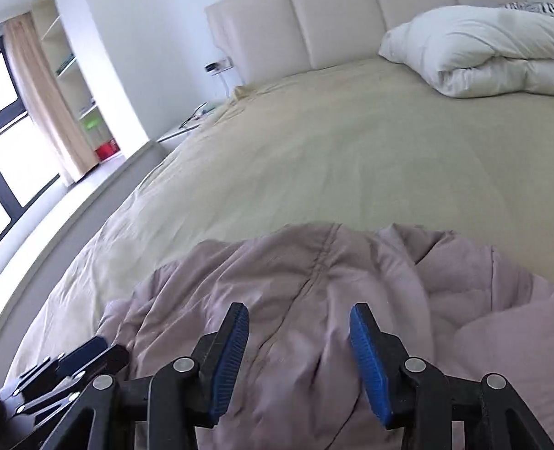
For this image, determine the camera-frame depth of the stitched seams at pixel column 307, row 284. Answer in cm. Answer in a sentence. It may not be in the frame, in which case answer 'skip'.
The camera is 21.8 centimeters from the stitched seams at pixel column 307, row 284.
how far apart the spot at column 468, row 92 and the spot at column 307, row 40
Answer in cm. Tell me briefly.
Around 102.6 centimeters, point to point.
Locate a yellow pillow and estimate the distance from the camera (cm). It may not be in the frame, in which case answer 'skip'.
skip
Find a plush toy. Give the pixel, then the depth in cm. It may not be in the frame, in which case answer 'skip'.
skip
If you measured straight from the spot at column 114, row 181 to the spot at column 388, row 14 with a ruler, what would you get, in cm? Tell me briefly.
Just about 171.2 centimeters.
